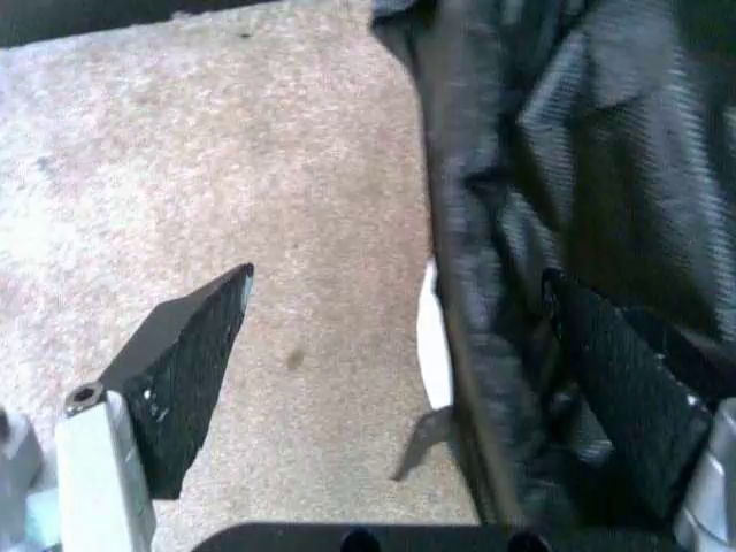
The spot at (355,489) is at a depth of 33.2 cm.
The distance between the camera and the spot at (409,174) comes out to 39.2 cm.
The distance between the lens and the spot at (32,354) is 35.8 cm.
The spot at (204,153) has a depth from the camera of 39.8 cm.
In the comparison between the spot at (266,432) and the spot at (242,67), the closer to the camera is the spot at (266,432).
